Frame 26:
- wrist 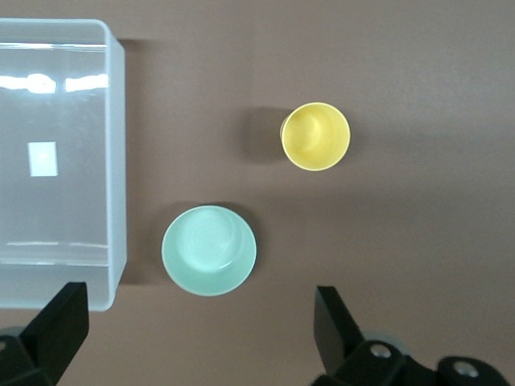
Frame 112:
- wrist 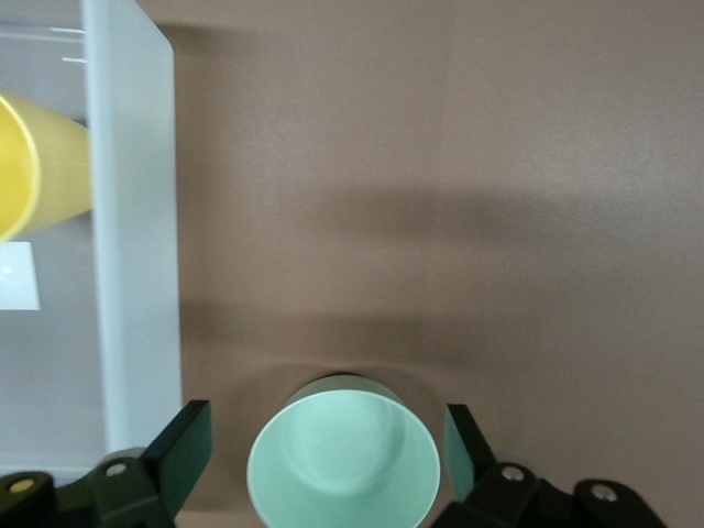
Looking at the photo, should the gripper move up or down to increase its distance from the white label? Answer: down
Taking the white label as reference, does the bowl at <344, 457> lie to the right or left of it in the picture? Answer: right
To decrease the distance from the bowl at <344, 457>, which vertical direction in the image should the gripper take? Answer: down
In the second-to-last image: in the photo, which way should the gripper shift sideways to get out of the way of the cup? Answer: left
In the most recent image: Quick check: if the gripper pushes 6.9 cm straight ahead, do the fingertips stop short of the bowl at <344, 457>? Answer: yes
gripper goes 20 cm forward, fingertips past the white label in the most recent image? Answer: yes
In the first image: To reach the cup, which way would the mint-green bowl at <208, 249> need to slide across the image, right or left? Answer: right
